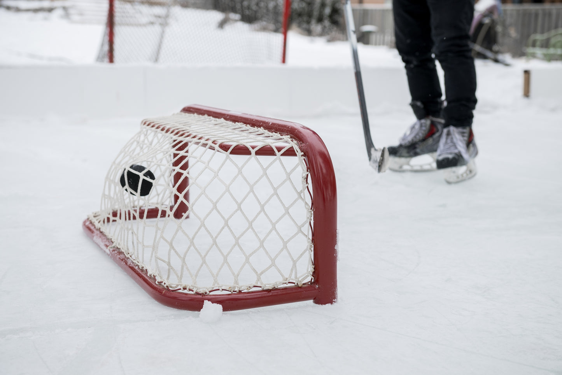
Could you work out the distance between pixel column 541, row 282 and the black hockey puck at column 137, row 180, in feet? A rough figure will do. Tell me briefly.
=> Roughly 3 ft.
Could you work out the distance between the red metal goal frame at column 319, row 237 and pixel column 96, row 279, in feet? A rough figure will do. Tell me briefly.
=> Roughly 2 ft.
Could you work out the distance between pixel column 441, row 282 and pixel column 428, row 99, in feet? A rough figure will do. Tell me briefly.
=> Roughly 4 ft.
Find the distance between the black hockey puck and the camera. Use feet. A rough figure will do. Tell me briefly.
=> The black hockey puck sits about 7 ft away.
In this picture, how far from the camera is pixel column 541, row 282, in feet? A rough figure will do. Tell me briefly.
=> 6 ft, roughly.
State how much farther from the camera pixel column 428, row 99 is than the red metal goal frame at column 319, row 237. Use feet. A rough figure will do. Tell me briefly.
=> It's 4 ft farther away.
Say the depth of pixel column 96, row 279. Use feet. A rough figure will do. Tell me briefly.
=> I'd estimate 6 ft.
